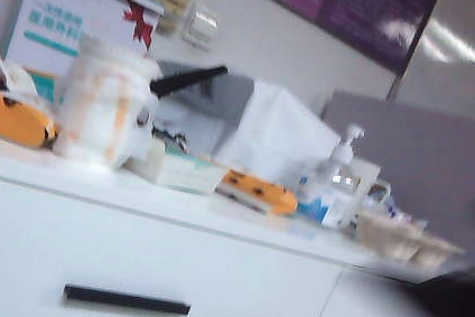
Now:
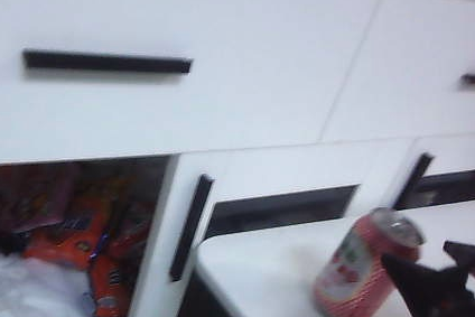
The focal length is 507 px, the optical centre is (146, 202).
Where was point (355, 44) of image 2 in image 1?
[319, 307]
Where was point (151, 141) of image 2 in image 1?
out of view
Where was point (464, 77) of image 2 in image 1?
out of view
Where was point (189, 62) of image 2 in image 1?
[189, 307]
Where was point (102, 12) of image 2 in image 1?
[129, 265]
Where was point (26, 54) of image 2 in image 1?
[67, 287]
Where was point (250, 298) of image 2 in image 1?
out of view
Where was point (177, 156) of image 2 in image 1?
out of view
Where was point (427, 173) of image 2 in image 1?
out of view
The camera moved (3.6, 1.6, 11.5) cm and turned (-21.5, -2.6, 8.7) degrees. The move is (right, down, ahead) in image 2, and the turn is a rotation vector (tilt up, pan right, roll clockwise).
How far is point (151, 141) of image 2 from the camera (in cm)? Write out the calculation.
Same point in image 1: out of view, so can't triangulate
Estimated depth: about 49.3 cm
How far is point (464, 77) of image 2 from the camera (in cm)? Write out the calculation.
Same point in image 1: out of view, so can't triangulate
Estimated depth: about 67.4 cm
